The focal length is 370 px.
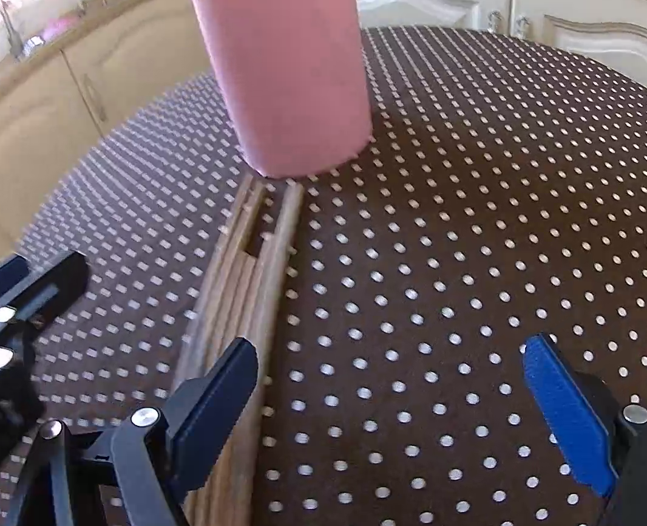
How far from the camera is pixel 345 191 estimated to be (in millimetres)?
188

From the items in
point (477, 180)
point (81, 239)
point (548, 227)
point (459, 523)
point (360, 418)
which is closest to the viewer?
point (459, 523)

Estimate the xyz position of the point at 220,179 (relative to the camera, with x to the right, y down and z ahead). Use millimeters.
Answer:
(-64, -49, 218)

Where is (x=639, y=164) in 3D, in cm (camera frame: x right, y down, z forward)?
(18.6, -5.7, 15.8)

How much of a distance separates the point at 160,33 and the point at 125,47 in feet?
0.352

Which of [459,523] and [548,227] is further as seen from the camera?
[548,227]

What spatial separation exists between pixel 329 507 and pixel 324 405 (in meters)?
0.037

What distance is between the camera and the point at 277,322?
15.1cm

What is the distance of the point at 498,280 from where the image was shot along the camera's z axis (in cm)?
14.0

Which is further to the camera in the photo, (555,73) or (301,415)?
(555,73)

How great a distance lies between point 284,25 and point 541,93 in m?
0.192

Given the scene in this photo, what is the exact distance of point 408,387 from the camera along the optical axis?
124 millimetres

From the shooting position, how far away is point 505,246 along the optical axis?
0.148 m

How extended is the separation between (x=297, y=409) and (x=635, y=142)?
24.9cm

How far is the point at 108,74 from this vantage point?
29.04 inches

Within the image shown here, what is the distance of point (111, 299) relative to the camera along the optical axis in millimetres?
178

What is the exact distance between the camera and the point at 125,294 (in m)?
0.179

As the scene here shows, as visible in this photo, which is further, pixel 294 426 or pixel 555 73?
pixel 555 73

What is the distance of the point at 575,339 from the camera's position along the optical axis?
11.6cm

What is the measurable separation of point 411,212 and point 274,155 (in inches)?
3.21

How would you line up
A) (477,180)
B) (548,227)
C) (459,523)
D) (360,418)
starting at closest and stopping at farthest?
1. (459,523)
2. (360,418)
3. (548,227)
4. (477,180)

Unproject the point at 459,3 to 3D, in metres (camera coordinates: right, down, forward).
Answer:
(0.201, -0.418, 0.466)

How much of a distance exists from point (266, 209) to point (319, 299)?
0.064 m
